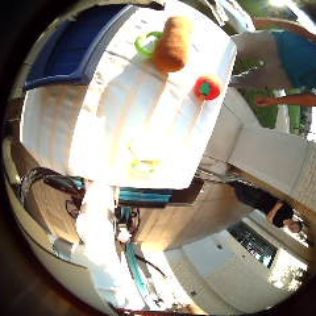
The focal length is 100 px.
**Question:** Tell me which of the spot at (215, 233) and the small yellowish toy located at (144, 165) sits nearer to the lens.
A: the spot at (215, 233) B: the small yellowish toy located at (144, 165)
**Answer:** B

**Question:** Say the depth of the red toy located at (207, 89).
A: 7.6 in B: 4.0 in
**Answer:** A

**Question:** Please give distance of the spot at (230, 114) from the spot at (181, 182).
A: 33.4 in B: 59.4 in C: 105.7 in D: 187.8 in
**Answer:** B

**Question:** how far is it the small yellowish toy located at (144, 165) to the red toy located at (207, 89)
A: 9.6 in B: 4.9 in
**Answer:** A

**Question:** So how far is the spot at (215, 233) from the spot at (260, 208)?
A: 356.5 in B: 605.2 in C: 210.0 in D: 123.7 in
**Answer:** D

